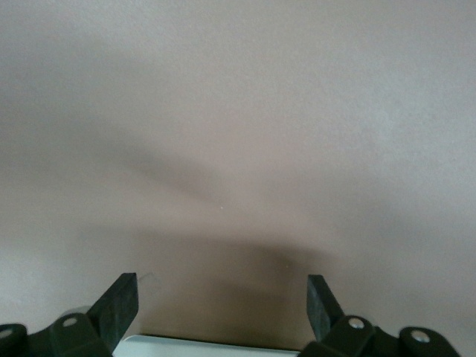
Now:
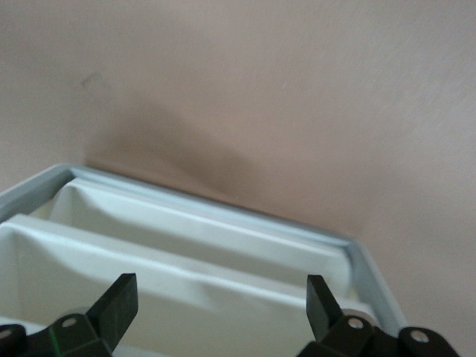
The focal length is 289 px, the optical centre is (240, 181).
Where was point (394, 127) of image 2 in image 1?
[367, 282]
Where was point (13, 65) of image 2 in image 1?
[88, 276]
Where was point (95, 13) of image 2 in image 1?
[149, 239]
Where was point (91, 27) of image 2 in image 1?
[146, 248]
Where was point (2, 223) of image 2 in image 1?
out of view
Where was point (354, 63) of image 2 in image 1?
[332, 249]
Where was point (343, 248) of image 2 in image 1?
out of view
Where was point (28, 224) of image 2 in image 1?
out of view
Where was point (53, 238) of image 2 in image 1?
out of view
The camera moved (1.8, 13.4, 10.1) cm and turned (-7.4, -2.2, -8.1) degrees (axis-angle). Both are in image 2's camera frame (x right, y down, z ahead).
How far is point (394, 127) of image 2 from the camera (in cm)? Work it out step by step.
Same point in image 1: (367, 282)
Lens distortion: small
Corrected for the turn = (367, 282) rotated by (7.4, 2.2, 8.1) degrees = (362, 260)
Shift in y = 260 - 127 = 133 px
Pixels from centre = 260 - 181 = 79 px
Depth = (focal length × move down - pixels from centre × move ahead) / shift = (289 × 13.4 - 79 × 10.1) / 133 = (3872.6 - 797.9) / 133 = 3074.7 / 133 = 23.1 cm
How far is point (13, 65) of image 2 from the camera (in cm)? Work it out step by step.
Same point in image 1: (88, 276)
Lens distortion: small
Corrected for the turn = (88, 276) rotated by (7.4, 2.2, 8.1) degrees = (97, 215)
Shift in y = 215 - 65 = 150 px
Pixels from centre = 215 - 181 = 34 px
Depth = (focal length × move down - pixels from centre × move ahead) / shift = (289 × 13.4 - 34 × 10.1) / 150 = (3872.6 - 343.4) / 150 = 3529.2 / 150 = 23.5 cm
